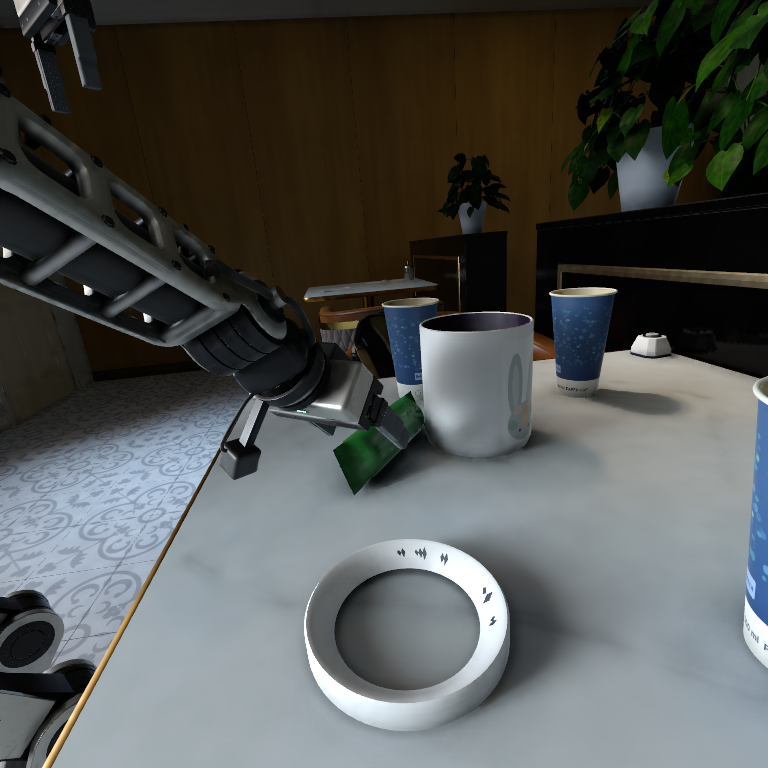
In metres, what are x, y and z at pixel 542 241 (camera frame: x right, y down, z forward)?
(0.481, -0.432, 1.298)

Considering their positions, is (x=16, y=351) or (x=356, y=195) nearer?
(x=16, y=351)

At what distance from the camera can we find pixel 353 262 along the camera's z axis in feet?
13.286

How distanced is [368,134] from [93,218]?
13.626ft

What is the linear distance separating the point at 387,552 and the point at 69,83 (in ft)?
15.314

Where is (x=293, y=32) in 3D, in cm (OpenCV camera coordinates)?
(-73.4, -285.0, 346.7)

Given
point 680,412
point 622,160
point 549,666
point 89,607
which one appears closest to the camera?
point 549,666

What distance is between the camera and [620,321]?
0.984 meters

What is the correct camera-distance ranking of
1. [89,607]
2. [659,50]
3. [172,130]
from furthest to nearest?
[172,130] > [89,607] > [659,50]

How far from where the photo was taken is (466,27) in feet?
11.832

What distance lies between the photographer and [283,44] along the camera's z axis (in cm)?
348.3

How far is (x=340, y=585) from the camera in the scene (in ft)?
1.018

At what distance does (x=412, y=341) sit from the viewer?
0.656 m

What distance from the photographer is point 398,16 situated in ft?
11.562

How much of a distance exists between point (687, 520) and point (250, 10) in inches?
171.95

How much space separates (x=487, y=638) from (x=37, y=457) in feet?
9.968

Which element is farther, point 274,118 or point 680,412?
point 274,118

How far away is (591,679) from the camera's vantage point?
241 mm

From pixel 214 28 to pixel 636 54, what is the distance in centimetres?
382.7

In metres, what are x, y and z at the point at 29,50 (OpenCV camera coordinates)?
(-2.729, -2.568, 3.293)

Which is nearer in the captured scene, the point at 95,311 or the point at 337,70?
the point at 95,311

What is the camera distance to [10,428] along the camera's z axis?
2.990 meters

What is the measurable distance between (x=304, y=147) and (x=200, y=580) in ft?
13.363
